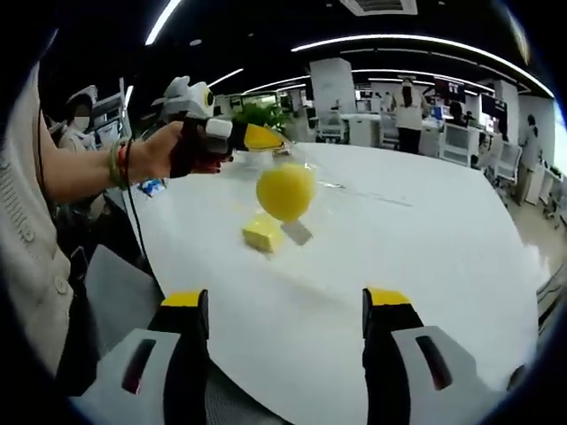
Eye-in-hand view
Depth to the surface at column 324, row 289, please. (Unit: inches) Roughly 11.9 inches
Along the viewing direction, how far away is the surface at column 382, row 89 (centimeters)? Roughly 481.1 centimeters
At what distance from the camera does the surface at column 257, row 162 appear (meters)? Roughly 0.879 meters
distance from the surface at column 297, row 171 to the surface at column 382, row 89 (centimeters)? Roughly 697.8 centimeters
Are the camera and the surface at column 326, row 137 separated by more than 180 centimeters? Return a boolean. True
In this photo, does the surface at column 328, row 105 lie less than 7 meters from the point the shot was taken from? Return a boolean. True
